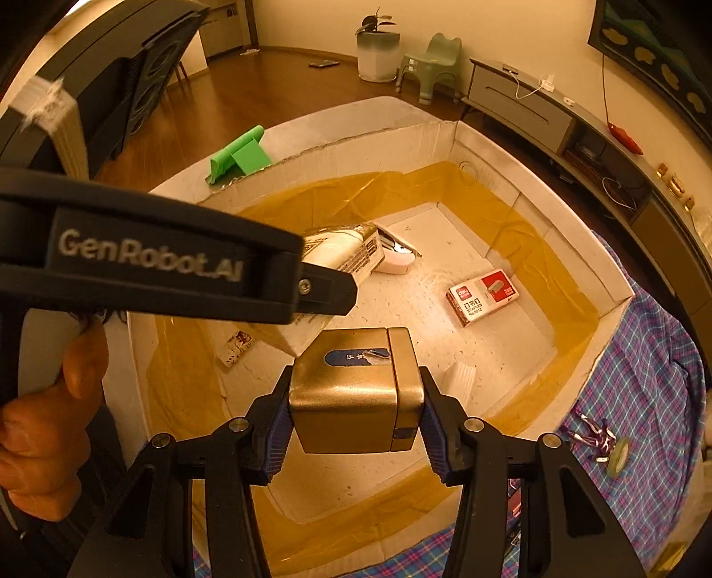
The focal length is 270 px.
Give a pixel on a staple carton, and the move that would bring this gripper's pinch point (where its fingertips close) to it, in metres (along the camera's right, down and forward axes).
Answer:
(482,295), offset (0.120, -0.040, 0.113)

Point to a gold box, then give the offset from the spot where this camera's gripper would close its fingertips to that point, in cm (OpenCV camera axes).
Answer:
[357, 391], offset (-0.1, -0.2, -3.1)

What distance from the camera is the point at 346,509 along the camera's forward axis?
0.546 ft

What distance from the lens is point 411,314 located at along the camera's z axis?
25.0cm

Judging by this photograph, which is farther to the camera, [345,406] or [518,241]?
[518,241]

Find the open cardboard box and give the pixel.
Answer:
(499, 147)

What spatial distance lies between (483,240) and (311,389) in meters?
0.243

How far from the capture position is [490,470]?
5.6cm

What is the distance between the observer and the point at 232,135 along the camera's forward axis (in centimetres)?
134.6

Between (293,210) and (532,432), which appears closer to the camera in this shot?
(532,432)

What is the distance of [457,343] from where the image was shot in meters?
0.236

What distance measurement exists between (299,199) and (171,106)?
331.0 centimetres

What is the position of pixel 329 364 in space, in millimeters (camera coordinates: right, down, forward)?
(-11, 27, 110)

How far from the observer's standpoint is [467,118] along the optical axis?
4.489ft

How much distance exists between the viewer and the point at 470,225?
272 mm

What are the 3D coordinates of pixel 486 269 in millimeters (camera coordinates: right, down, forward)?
(140, -33, 269)

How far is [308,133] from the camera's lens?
0.412m

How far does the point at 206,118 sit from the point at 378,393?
237.1 centimetres

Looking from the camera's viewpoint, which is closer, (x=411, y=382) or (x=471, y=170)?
(x=411, y=382)

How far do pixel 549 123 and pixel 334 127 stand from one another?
1.181 m
